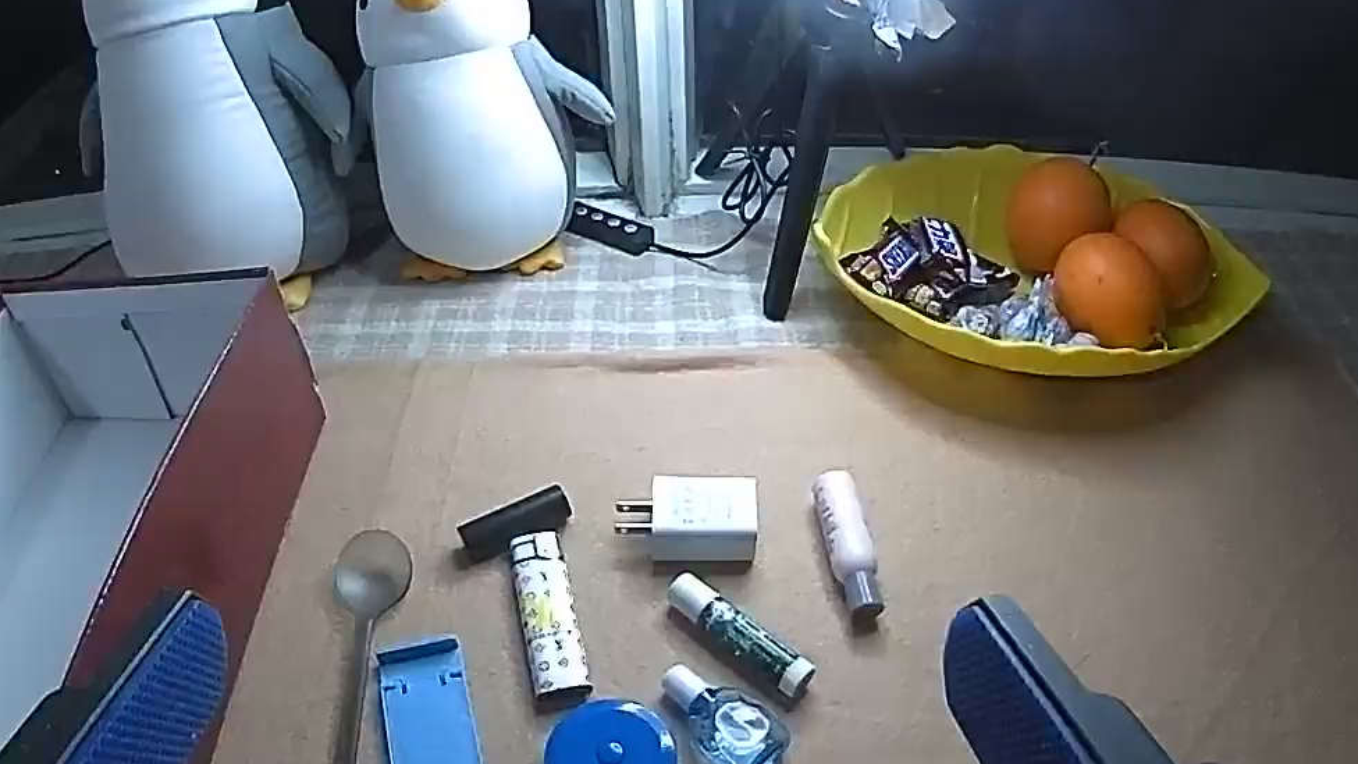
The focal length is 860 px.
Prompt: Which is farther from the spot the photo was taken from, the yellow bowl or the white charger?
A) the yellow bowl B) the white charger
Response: A

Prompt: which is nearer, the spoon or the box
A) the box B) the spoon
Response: B

